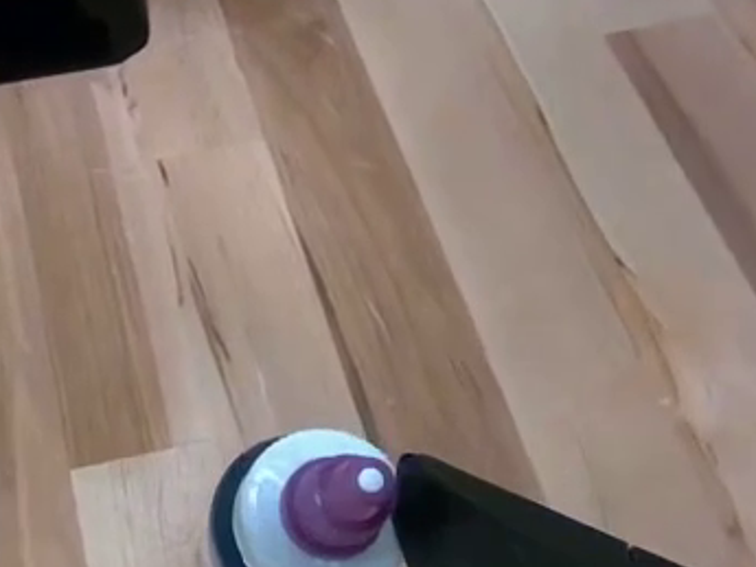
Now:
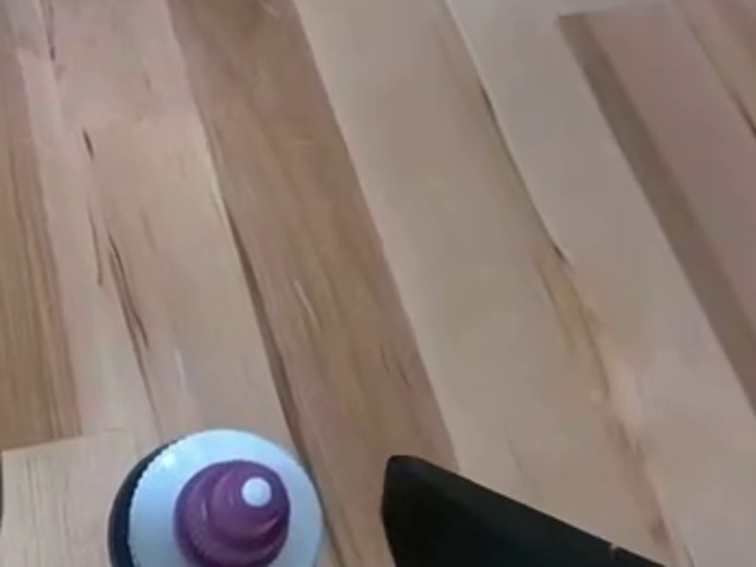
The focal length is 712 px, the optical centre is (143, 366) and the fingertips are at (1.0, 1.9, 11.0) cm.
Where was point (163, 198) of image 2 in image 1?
[236, 221]
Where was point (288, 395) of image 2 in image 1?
[364, 404]
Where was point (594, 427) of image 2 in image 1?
[665, 431]
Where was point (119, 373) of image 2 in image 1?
[202, 387]
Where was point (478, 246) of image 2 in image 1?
[541, 259]
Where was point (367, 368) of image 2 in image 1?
[438, 376]
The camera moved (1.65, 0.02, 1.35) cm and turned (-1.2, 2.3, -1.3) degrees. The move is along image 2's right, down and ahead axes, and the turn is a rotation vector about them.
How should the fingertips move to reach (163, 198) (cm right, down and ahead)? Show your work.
Match in image 1: (236, 221)
Lens distortion: small
With the camera's turn undone = (236, 221) rotated by (1.2, -2.3, 1.3) degrees = (211, 208)
Disparity in x = 211 - 163 = 48 px
Pixels from centre = 211 - 143 = 68 px
Depth = (focal length * move right - pixels from centre * move ahead) / disparity = (712 * 1.65 - 68 * 1.35) / 48 = (1174.8 - 91.8) / 48 = 1083 / 48 = 22.6 cm
Right of the camera = (x - centre x) * depth / focal length = (163 - 143) * 22.6 / 712 = 0.6 cm
Down from the camera = (y - centre y) * depth / focal length = (198 - 366) * 22.6 / 712 = -5.3 cm
From the fingertips = (right, down, depth) - fingertips = (0.6, -5.3, 22.6) - (1.0, 1.9, 11.0) = (-0.4, -7.2, 11.6) cm
Would the fingertips close on that exact spot? no
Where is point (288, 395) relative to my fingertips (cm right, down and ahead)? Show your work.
Match in image 1: (364, 404)
Lens distortion: small
With the camera's turn undone = (364, 404) rotated by (1.2, -2.3, 1.3) degrees = (332, 393)
Disparity in x = 332 - 288 = 44 px
Pixels from centre = 332 - 143 = 189 px
Depth = (focal length * move right - pixels from centre * move ahead) / disparity = (712 * 1.65 - 189 * 1.35) / 44 = (1174.8 - 255.15) / 44 = 919.65 / 44 = 20.9 cm
Right of the camera = (x - centre x) * depth / focal length = (288 - 143) * 20.9 / 712 = 4.3 cm
Down from the camera = (y - centre y) * depth / focal length = (395 - 366) * 20.9 / 712 = 0.9 cm
From the fingertips = (right, down, depth) - fingertips = (4.3, 0.9, 20.9) - (1.0, 1.9, 11.0) = (3.3, -1.0, 9.9) cm
Would the fingertips close on that exact spot? no
